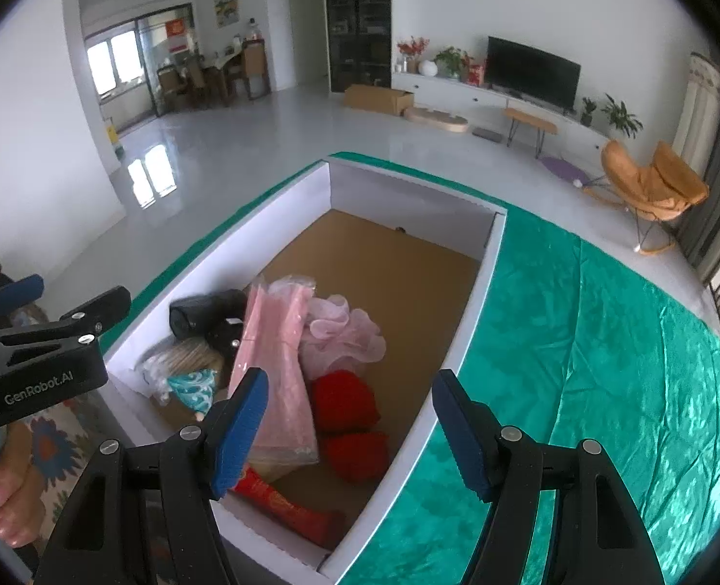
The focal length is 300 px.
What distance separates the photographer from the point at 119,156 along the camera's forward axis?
2.227m

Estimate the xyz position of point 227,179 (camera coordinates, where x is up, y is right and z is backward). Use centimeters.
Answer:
(73.2, -84.7, -168.9)

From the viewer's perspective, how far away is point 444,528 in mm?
213

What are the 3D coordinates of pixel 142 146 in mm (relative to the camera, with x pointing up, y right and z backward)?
(1626, -2380, -2354)

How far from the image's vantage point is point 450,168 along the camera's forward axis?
1741 millimetres

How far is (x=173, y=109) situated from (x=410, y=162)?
152.19 inches

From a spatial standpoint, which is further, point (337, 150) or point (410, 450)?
point (337, 150)

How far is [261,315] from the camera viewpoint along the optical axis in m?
0.283

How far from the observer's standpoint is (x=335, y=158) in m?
0.457

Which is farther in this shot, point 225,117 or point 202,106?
point 202,106

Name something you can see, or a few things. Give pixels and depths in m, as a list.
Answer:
- green worktop (594,361): 0.322 m
- black roll (201,313): 0.281 m
- white box (463,341): 0.239 m
- pink puff (346,332): 0.288 m
- pink bag (278,352): 0.263 m

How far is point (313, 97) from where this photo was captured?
2.882 m

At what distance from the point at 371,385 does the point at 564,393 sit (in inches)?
9.86

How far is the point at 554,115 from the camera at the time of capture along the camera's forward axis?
5.811ft

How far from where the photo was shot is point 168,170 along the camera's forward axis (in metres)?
1.851

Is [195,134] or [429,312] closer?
[429,312]

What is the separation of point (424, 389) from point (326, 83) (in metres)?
4.288

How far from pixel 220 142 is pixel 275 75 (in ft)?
5.754
